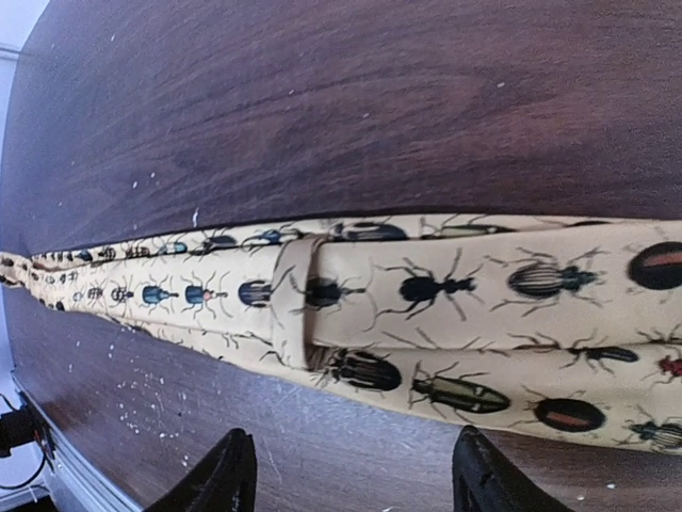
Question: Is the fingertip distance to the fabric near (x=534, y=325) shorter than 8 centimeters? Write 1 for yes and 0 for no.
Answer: 1

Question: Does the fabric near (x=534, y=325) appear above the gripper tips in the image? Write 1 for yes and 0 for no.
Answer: 1

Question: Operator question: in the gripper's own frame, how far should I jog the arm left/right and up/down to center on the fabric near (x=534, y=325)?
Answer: 5.1 centimeters to the right and 3.2 centimeters up

